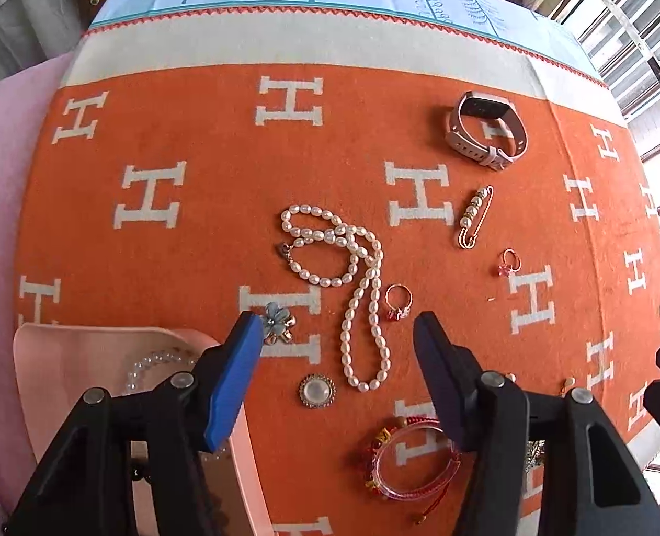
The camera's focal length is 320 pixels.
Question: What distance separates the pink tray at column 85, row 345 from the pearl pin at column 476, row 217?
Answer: 27.0 centimeters

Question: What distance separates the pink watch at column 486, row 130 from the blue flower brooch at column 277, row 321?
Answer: 21.1 centimeters

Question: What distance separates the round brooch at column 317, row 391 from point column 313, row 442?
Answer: 3.3 centimeters

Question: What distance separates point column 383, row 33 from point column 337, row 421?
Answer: 30.1 centimeters

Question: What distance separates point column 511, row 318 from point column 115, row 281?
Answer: 25.8 centimeters

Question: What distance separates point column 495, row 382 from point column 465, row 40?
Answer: 31.5 centimeters

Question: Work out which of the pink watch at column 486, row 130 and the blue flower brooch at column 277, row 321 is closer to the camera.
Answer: the blue flower brooch

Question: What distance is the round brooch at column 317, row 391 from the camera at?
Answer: 17.0 centimeters

